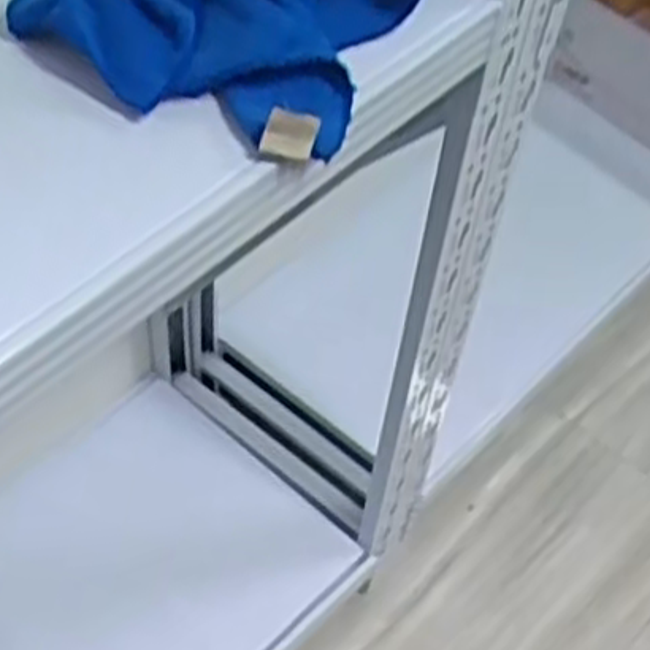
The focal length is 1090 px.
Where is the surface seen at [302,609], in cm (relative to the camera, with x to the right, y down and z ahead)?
(-2.8, 35.7, 135.2)

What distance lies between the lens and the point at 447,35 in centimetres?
75.4

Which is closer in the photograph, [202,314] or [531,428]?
[202,314]

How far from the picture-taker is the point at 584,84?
67.63 inches

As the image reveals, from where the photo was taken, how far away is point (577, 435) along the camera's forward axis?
5.328ft

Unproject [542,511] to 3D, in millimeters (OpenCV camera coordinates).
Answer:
(310, 267, 1578)

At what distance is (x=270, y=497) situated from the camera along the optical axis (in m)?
1.405

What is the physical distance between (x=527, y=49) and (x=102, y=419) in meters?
0.767

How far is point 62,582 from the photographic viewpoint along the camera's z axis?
1273 mm

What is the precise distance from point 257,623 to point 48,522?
289 mm

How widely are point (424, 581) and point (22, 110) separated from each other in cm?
96.5

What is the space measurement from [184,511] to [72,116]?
77.5 cm

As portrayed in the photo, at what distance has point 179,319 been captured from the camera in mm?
1371

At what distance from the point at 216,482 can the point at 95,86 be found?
80.5cm

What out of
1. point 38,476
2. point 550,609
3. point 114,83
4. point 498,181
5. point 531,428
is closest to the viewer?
point 114,83

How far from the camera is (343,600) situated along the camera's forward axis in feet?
4.527

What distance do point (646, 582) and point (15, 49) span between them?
1147mm

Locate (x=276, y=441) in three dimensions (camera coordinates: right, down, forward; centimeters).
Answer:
(-6.5, 15.6, 145.7)

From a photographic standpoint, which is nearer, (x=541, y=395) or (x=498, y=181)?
(x=498, y=181)

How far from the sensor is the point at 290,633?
1.345 metres

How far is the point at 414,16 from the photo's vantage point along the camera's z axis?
28.07 inches

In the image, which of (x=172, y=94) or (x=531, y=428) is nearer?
(x=172, y=94)

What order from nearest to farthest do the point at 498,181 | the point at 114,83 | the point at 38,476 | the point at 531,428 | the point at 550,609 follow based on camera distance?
the point at 114,83, the point at 498,181, the point at 38,476, the point at 550,609, the point at 531,428
